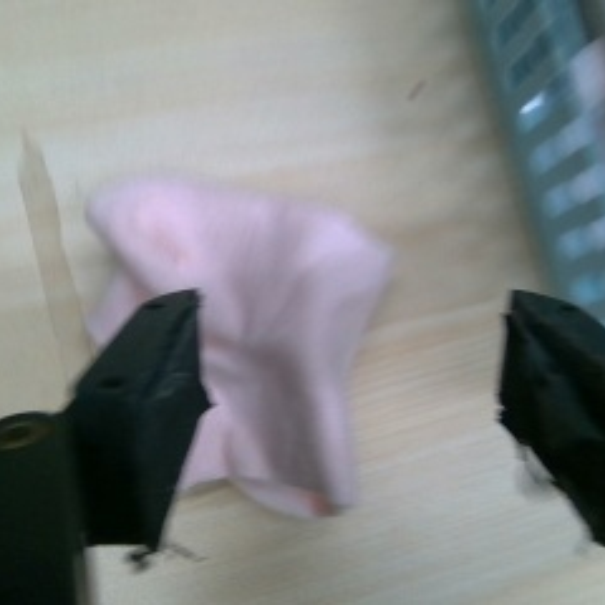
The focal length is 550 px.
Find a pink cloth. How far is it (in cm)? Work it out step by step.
Position in the image: (278, 313)
Endpoints: (201, 481), (245, 192)
Apparent size = sqrt((245 - 201)^2 + (481 - 192)^2) = 292 px
Actual size ≈ 9.0 cm
Depth = focal length * actual size / apparent size = 550 * 9.0 / 292 = 17.0 cm
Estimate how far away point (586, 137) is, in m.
0.157
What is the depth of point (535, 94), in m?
0.175
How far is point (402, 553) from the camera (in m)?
0.180
